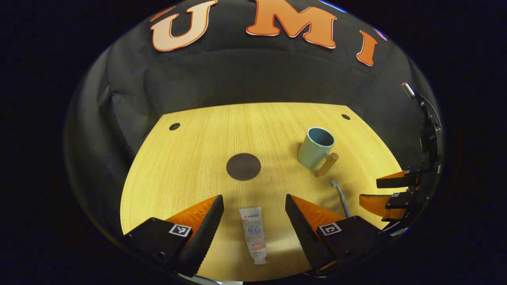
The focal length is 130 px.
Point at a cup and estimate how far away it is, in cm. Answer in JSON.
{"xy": [317, 145], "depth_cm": 24.5}
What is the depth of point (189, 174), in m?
0.31
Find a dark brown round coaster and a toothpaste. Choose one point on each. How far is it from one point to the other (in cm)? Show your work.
Dark brown round coaster: pixel (243, 163), depth ≈ 34.0 cm
Toothpaste: pixel (250, 214), depth ≈ 23.3 cm
Difference across the image ≈ 11.2 cm
Depth difference = 34.0 − 23.3 = 10.7 cm
Total distance = √(difference across the image² + depth difference²) = √(11.2² + 10.7²) = 15.5 cm
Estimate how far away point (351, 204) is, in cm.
22.2
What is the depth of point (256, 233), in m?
0.20
